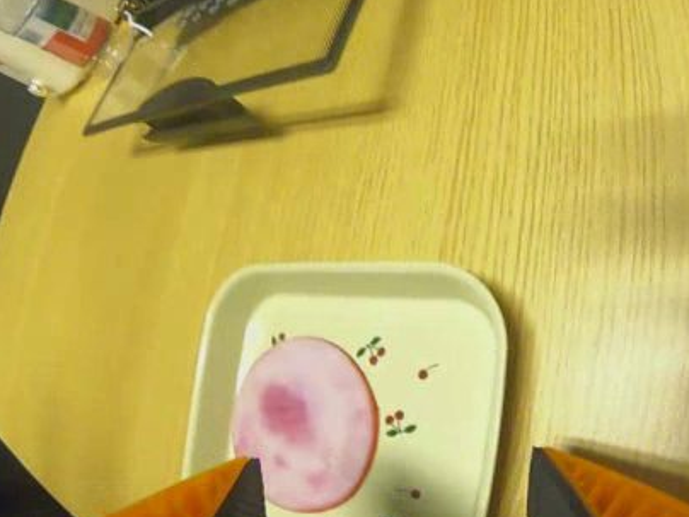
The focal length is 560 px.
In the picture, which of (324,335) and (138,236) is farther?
(138,236)

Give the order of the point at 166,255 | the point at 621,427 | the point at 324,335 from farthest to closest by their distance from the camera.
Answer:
the point at 166,255 > the point at 324,335 > the point at 621,427

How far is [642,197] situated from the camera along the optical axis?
0.572 feet

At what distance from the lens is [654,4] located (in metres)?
0.189

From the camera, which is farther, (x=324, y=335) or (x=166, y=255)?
(x=166, y=255)

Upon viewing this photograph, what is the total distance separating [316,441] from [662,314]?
0.145 m

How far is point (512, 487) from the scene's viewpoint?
0.558ft

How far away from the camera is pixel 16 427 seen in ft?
1.379

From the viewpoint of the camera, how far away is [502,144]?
0.708 feet

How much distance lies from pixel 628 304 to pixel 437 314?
72mm

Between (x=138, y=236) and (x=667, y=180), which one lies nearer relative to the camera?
(x=667, y=180)

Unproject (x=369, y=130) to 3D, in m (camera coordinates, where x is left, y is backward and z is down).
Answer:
(-0.012, -0.263, -0.072)

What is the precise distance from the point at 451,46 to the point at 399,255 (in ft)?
0.402

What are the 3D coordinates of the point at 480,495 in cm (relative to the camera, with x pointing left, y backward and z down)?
(-4.5, -16.7, 9.2)

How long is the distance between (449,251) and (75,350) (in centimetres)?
30.8

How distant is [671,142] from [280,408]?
201 mm

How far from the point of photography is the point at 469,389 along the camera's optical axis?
187 mm

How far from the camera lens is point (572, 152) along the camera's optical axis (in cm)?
19.6

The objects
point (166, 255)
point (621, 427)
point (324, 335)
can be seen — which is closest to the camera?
point (621, 427)

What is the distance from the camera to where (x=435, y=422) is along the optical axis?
0.191m

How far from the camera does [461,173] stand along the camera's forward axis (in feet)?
0.735

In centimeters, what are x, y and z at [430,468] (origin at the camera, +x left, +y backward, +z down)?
(-3.1, -18.6, 8.8)
